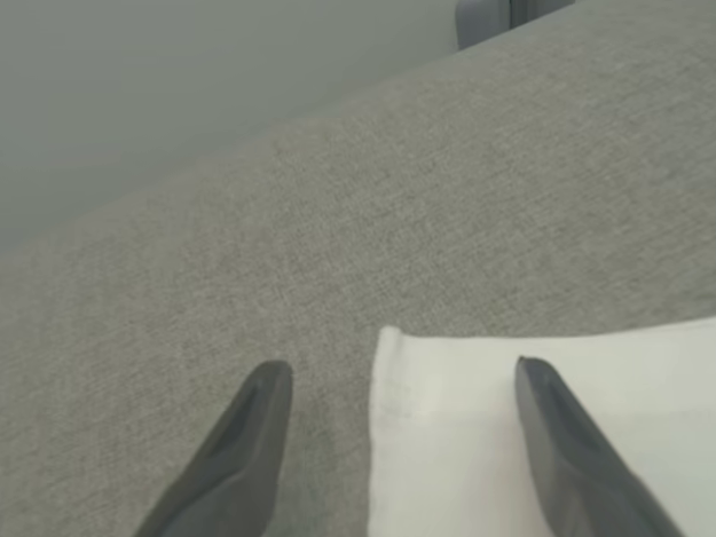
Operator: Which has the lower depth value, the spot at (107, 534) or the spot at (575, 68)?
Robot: The spot at (107, 534)
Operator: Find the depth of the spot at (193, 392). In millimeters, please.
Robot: 126 mm
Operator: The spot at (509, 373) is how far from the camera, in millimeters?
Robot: 106 mm
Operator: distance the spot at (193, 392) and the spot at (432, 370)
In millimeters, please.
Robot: 53 mm
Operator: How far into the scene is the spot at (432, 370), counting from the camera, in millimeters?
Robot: 112 mm
